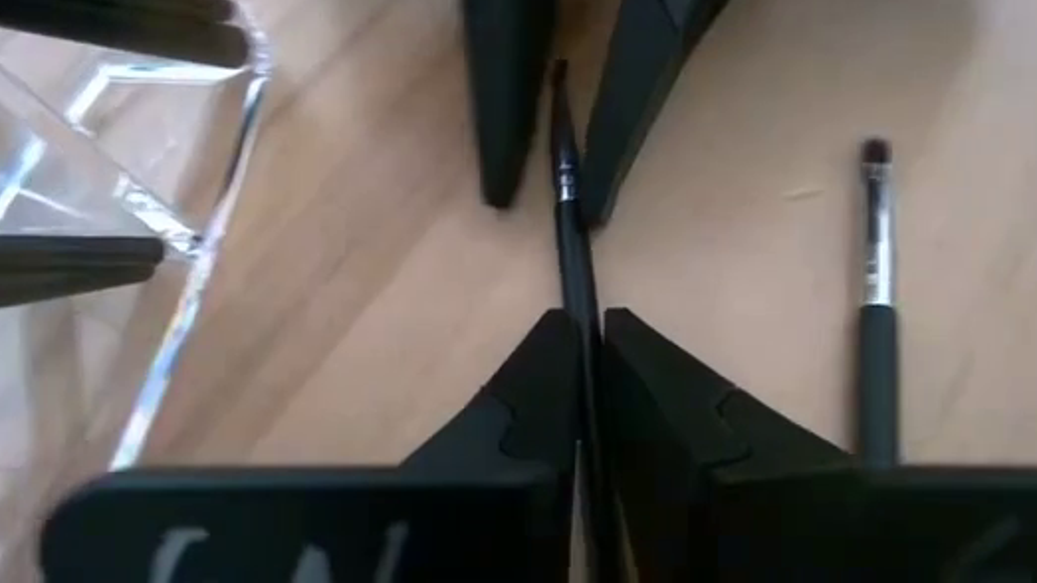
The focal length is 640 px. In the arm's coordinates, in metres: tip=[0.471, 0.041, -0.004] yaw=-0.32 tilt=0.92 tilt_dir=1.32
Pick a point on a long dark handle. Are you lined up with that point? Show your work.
Long dark handle: at (877, 318)
Spot straight below the gripper: (592, 344)
Offset right in the image ~ 0.046 m
Offset up in the image ~ 0.002 m
Image right, in the arm's axes = (cos(yaw), sin(yaw)) = (cos(-0.32), sin(-0.32)) = (0.949, -0.315)
Image up, in the arm's axes = (-sin(yaw), cos(yaw)) = (0.315, 0.949)
Move = offset right * image right + offset up * image up = 0.046 * (0.949, -0.315) + 0.002 * (0.315, 0.949) = (0.044, -0.013) m
Goal = tip + move = (0.471, 0.041) + (0.044, -0.013) = (0.515, 0.028) m
Distance to move = sqrt(0.044**2 + (-0.013)**2) = 0.046 m
Lined up (within 0.02 m)? 0.046 >= 0.02, so no
